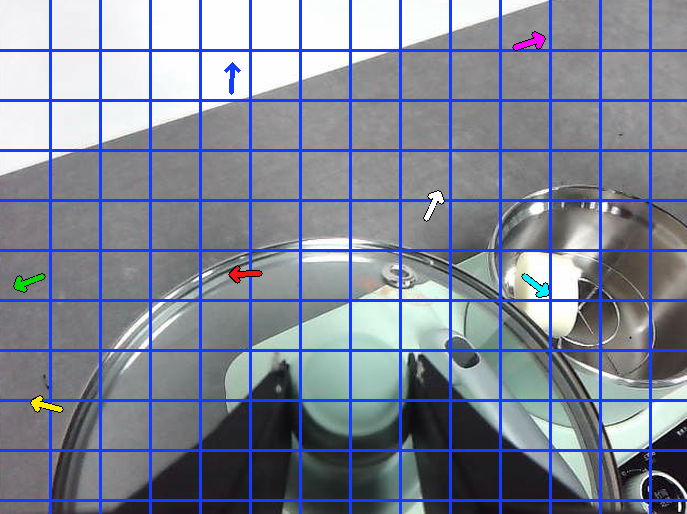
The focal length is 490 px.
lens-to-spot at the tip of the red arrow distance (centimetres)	18.3
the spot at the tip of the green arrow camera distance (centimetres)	48.1
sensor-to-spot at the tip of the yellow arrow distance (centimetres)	41.6
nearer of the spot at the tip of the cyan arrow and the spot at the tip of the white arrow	spot at the tip of the cyan arrow
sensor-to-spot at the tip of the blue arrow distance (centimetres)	60.1
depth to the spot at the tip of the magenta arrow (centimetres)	72.7
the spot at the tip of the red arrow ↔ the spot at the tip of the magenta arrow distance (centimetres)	71.8
